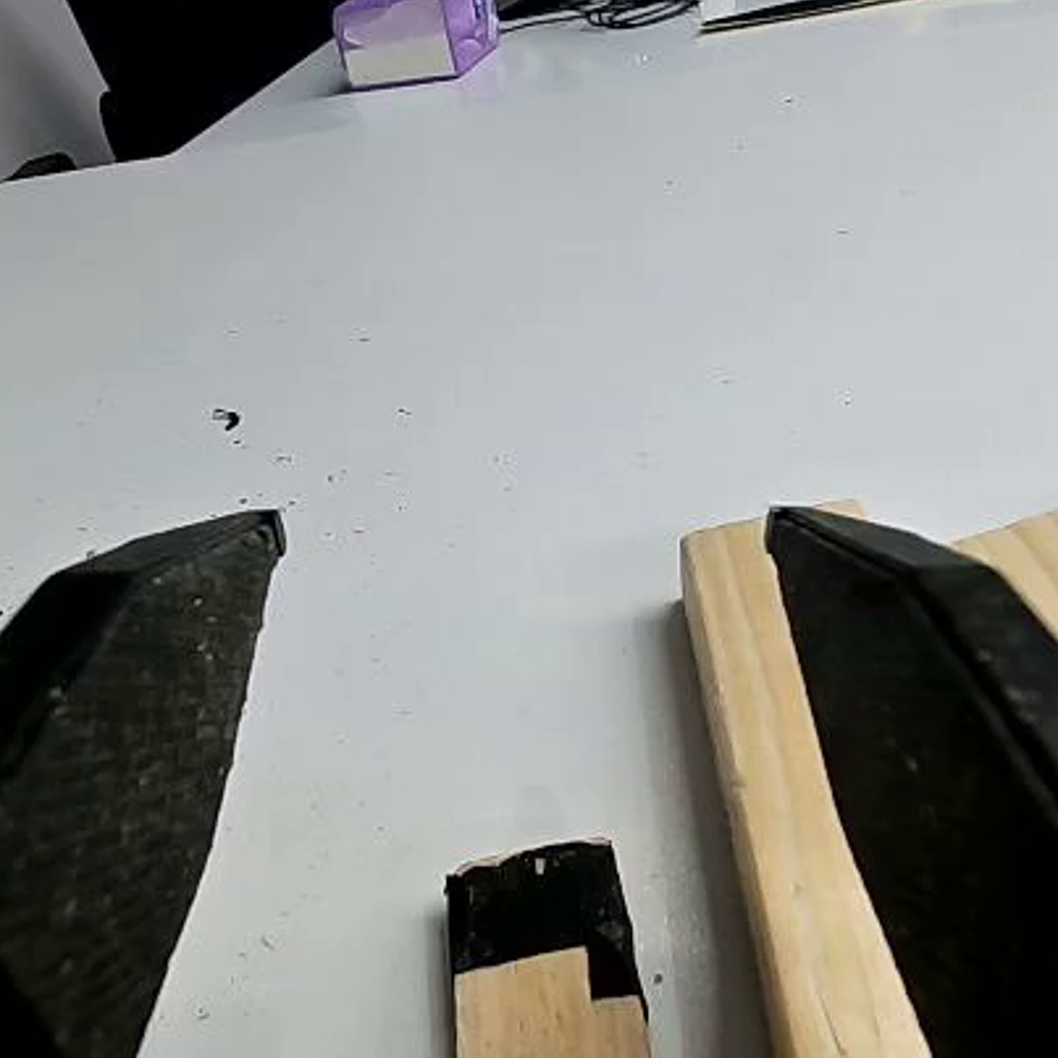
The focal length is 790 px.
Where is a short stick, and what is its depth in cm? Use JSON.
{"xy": [534, 970], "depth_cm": 10.8}
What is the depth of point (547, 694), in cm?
15.6
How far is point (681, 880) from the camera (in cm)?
12.4
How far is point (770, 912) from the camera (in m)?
0.105
